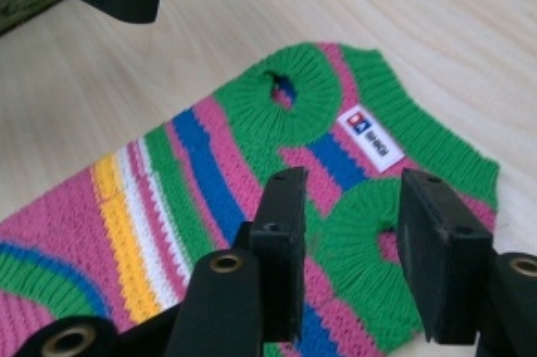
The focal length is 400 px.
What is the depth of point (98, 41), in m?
0.283
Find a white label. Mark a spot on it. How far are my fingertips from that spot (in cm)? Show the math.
Where the fingertips would meet: at (344, 193), depth ≈ 11.2 cm
White label: at (371, 138), depth ≈ 19.8 cm
Forward = object depth − fingertip depth = 19.8 − 11.2 = 8.6 cm
Right of the fingertips ≈ 2.0 cm
Down from the fingertips ≈ -2.2 cm
Distance = √(forward² + right² + down²) = √(8.6² + 2.0² + (-2.2)²) = 9.1 cm
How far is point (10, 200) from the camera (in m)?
0.233
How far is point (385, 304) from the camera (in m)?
0.162
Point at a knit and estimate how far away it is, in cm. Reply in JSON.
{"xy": [94, 253], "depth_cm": 20.1}
